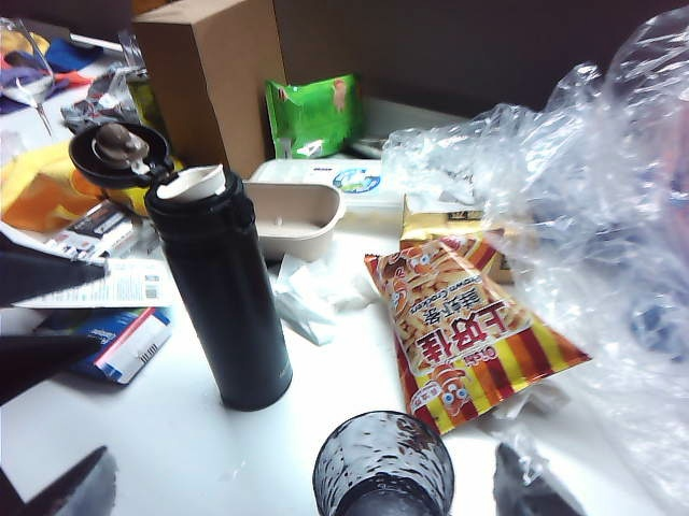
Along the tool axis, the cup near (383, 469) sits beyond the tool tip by 142 millimeters.
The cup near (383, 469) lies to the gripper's right.
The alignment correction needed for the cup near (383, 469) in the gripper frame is 28 millimeters to the right and 208 millimeters down.
